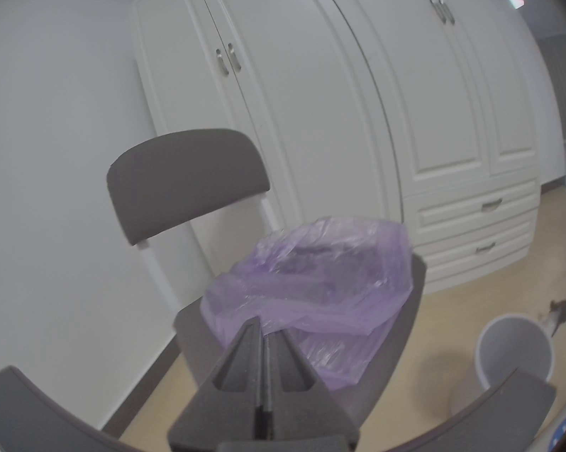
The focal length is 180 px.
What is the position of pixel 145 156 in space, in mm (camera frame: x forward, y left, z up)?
(304, 281, 147)

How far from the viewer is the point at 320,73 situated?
0.451 metres

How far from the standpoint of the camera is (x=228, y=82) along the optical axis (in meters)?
0.494

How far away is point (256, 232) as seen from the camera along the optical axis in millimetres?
680

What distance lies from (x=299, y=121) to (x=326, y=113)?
84 mm

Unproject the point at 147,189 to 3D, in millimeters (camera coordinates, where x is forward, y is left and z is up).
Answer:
(302, 267, 75)

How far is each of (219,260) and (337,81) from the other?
79.0 cm

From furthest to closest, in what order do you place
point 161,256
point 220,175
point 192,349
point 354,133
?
point 161,256
point 354,133
point 220,175
point 192,349

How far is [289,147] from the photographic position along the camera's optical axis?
0.552 metres

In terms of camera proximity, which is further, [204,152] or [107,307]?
[107,307]

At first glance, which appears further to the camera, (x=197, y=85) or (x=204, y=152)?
(x=197, y=85)

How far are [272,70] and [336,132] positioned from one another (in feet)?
0.911

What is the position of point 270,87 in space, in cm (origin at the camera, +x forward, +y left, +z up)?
(48.7, 2.9, 43.0)

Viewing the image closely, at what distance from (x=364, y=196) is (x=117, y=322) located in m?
0.981

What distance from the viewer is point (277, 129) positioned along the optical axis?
1.759 feet

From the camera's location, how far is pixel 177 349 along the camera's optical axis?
68.0 cm

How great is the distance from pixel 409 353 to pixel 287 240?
58.6cm

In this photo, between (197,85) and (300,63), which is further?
(197,85)

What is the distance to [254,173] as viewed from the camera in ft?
1.572

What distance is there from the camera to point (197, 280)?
93.5cm

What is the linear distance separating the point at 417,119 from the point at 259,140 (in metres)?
0.503

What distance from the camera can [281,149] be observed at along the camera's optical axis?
0.558 meters

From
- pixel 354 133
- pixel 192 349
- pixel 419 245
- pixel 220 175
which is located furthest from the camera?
pixel 419 245
